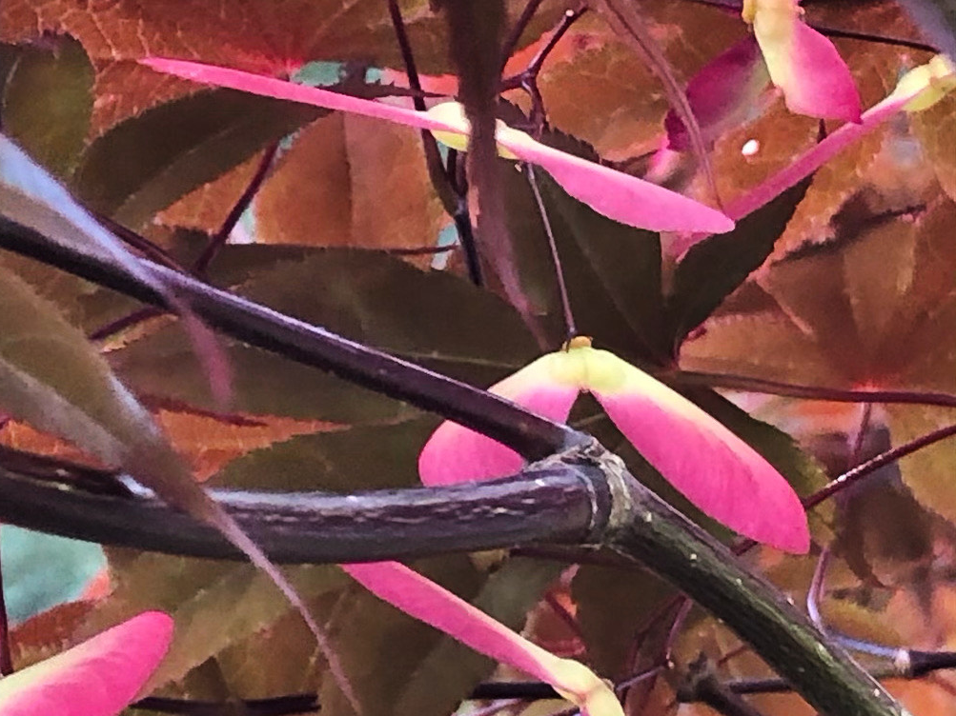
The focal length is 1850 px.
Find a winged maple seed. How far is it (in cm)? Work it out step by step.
Position in the image: (511, 147)
Endpoints: (147, 57), (729, 224)
Span in the image = sqrt((729 - 147)^2 + (224 - 57)^2) = 605 px
Real span: about 3.5 cm
Depth = focal length * real span / span in the image = 1850 * 3.5 / 605 = 10.7 cm
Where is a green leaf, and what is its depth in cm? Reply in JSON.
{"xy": [384, 715], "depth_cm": 11.7}
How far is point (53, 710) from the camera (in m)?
0.102
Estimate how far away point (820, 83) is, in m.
0.116
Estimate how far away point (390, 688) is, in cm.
11.8
